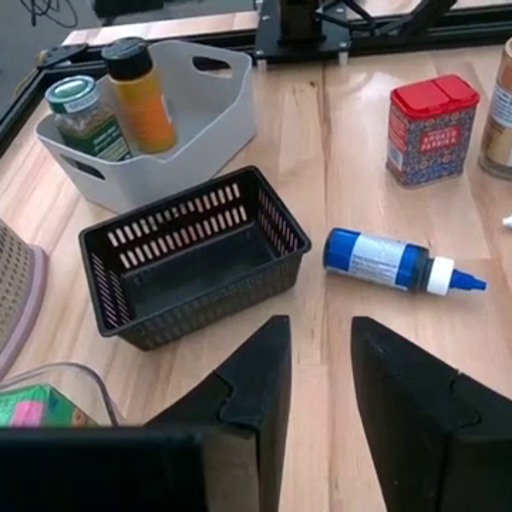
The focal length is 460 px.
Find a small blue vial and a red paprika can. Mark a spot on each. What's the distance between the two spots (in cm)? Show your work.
Small blue vial: at (380, 260), depth ~ 34.3 cm
Red paprika can: at (434, 104), depth ~ 37.7 cm
Difference across the image ~ 13.9 cm
Depth difference = 37.7 - 34.3 = 3.4 cm
Distance = sqrt(difference across the image**2 + depth difference**2) = sqrt(13.9**2 + 3.4**2) = 14.3 cm
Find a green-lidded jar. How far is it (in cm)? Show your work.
Location: (86, 120)
Edge pixels: (60, 134), (112, 111)
Size in the image = sqrt((112 - 60)**2 + (134 - 111)**2) = 57 px
Real size ~ 5.2 cm
Depth = focal length * real size / size in the image = 460 * 5.2 / 57 = 42.0 cm
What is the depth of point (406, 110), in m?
0.380
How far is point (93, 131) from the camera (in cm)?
42.3
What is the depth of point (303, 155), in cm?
48.5
